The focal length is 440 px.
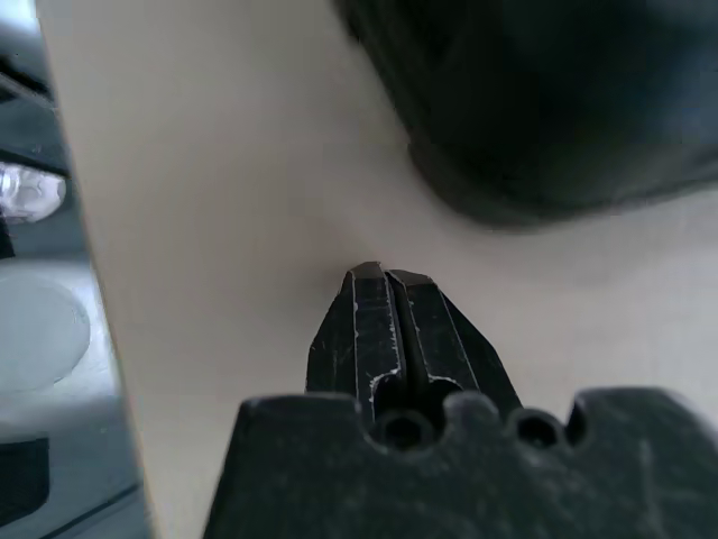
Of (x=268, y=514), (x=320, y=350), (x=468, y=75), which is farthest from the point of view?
(x=468, y=75)

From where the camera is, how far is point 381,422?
6.2 cm

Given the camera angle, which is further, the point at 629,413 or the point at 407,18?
the point at 407,18

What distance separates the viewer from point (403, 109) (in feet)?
0.403

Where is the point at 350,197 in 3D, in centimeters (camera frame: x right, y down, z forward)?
(-0.1, -1.8, 11.6)

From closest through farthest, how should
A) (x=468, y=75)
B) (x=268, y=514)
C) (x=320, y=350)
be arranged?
(x=268, y=514) < (x=320, y=350) < (x=468, y=75)

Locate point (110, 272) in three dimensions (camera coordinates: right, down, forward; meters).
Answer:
(-0.059, 0.001, 0.108)

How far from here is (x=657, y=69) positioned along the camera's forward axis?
0.082 metres

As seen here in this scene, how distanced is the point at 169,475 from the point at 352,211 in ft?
0.248

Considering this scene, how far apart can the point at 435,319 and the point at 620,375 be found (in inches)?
2.73

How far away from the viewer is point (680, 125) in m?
0.090

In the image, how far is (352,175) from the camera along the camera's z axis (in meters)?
0.118

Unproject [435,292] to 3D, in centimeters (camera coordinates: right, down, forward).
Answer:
(1.6, 0.5, 8.4)

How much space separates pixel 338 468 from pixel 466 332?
0.104ft

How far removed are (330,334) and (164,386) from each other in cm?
5.5

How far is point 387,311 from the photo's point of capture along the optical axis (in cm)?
7.5

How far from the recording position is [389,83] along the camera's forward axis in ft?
0.406

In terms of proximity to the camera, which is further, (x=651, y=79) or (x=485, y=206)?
(x=485, y=206)

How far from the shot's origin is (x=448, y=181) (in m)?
0.118

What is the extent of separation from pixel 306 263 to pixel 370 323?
4.3 centimetres

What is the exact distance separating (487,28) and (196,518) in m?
0.124

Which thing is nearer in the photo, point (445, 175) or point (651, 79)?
point (651, 79)

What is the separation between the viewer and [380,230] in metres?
0.116
